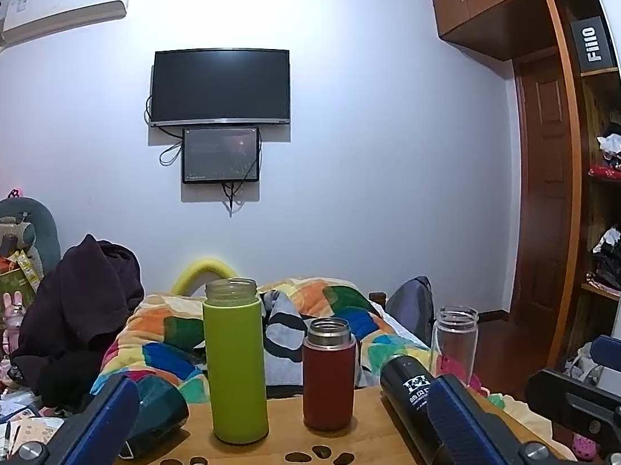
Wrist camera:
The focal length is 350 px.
Viewed from the camera, which direction does the red cup at (329, 374) move if it trades places with the dark teal cup at (157, 419): right or left?
=> Left.
If the red cup at (329, 374) is struck on the side facing away from the dark teal cup at (157, 419), which way does it get knocked from the camera's view, left or right?
=> Left.
